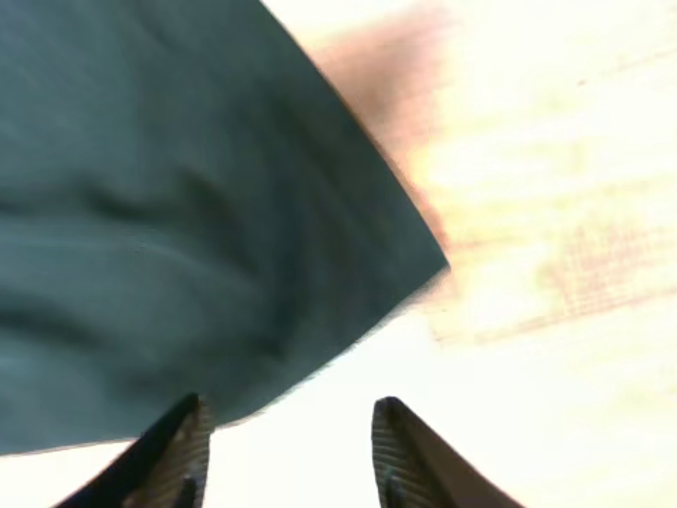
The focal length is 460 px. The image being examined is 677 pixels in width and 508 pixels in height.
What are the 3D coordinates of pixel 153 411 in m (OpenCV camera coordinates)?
(-0.078, 0.066, 0.185)

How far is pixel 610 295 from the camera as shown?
172mm

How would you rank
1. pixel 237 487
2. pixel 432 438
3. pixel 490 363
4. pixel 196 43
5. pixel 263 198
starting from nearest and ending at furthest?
pixel 432 438 < pixel 196 43 < pixel 263 198 < pixel 490 363 < pixel 237 487

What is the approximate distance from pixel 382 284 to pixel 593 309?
0.252 ft

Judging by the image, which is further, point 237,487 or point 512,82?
point 237,487

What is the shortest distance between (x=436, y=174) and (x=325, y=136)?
0.038 metres

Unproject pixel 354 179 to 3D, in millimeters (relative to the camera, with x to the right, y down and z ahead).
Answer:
(5, -24, 149)

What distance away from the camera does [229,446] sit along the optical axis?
7.71 inches

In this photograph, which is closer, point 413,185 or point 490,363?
point 413,185

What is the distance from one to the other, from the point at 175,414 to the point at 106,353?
11.4cm

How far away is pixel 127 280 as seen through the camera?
0.159 metres

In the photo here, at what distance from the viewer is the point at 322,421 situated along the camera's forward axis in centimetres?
19.2

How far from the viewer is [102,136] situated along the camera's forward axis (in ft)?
0.450

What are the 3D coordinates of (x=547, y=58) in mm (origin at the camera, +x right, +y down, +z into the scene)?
(60, -56, 137)

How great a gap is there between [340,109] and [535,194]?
0.226 feet

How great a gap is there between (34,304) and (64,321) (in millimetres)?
12

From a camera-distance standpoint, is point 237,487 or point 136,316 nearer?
point 136,316

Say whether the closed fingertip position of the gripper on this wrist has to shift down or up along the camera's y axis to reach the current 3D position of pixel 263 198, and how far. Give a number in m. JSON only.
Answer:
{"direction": "up", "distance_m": 0.053}

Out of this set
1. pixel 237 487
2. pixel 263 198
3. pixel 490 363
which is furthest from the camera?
pixel 237 487

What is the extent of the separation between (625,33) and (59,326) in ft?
0.688

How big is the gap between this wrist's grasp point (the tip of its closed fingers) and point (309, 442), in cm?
11.2

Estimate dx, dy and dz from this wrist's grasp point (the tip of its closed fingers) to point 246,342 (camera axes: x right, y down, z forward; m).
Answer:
(-0.025, -0.001, 0.079)

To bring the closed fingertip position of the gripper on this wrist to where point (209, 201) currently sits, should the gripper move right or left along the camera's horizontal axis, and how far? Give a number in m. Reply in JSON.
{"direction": "left", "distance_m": 0.032}

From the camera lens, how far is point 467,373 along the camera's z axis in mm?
185

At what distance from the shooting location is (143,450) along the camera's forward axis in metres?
0.065

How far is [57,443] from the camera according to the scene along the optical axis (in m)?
0.191

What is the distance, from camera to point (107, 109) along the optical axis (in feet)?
0.440
